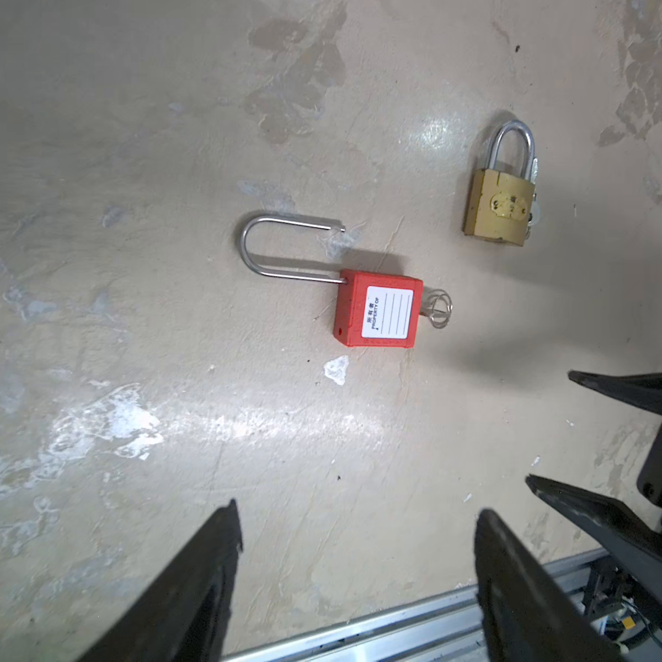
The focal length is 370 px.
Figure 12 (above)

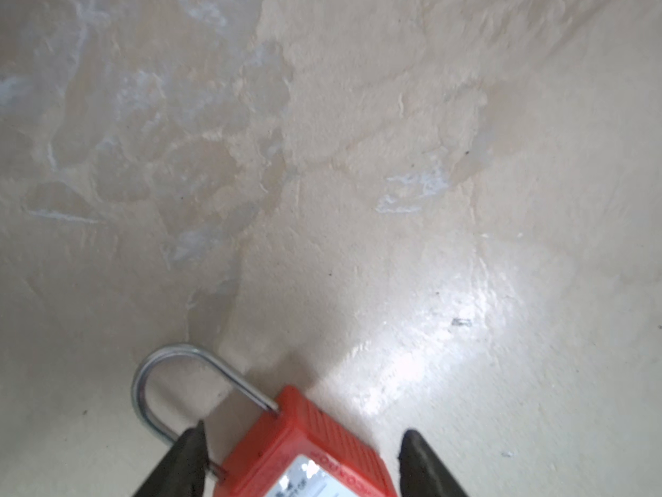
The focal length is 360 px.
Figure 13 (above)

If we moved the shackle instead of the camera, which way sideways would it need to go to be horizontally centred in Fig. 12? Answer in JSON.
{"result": "left"}
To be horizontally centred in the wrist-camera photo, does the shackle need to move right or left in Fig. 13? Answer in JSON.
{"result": "right"}
